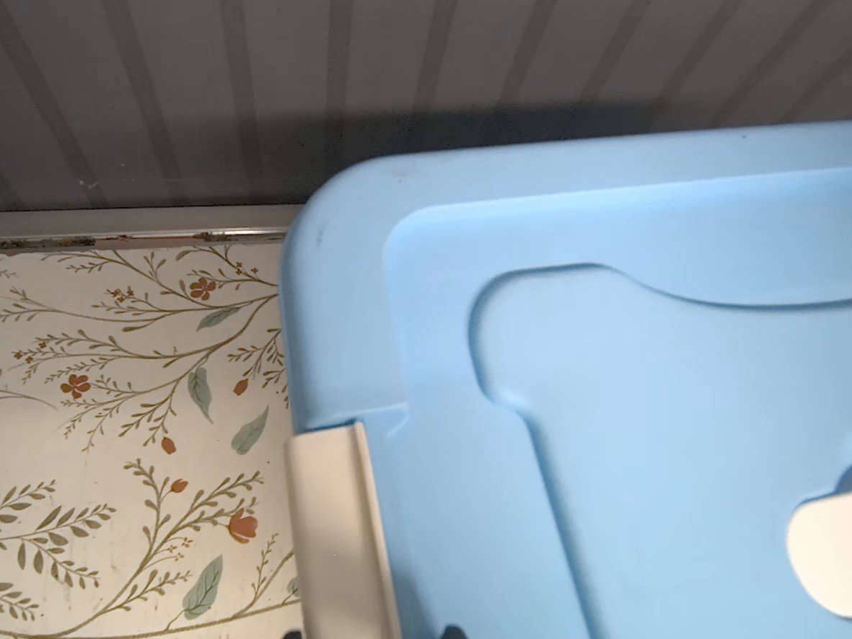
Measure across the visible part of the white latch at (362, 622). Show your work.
True span ≈ 1.8 cm
Edge pixels: (304, 632), (396, 617)
Span in pixels = √((396 - 304)² + (632 - 617)²) = 93 px
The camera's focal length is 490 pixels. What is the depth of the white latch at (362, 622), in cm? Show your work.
Depth = focal length × true span / span in pixels = 490 × 1.8 / 93 = 9.5 cm
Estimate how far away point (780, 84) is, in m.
0.34
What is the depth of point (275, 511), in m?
0.28
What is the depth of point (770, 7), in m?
0.28
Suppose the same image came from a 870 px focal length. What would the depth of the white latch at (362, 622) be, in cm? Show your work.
Depth = focal length × true span / span in pixels = 870 × 1.8 / 93 = 16.8 cm
